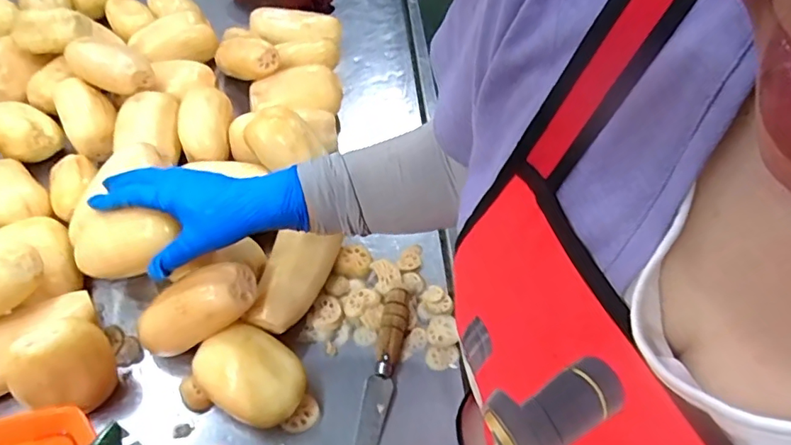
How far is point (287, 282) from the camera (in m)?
0.542
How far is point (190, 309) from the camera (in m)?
0.487
